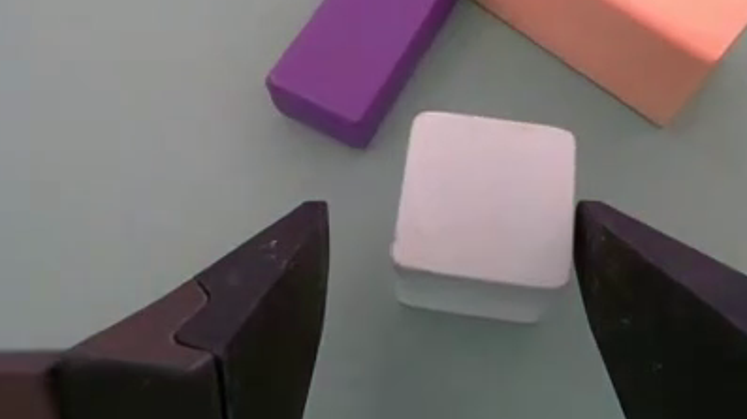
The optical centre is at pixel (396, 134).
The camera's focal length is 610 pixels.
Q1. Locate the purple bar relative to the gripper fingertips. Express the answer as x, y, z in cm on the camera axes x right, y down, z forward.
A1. -1.5, -4.9, 3.1

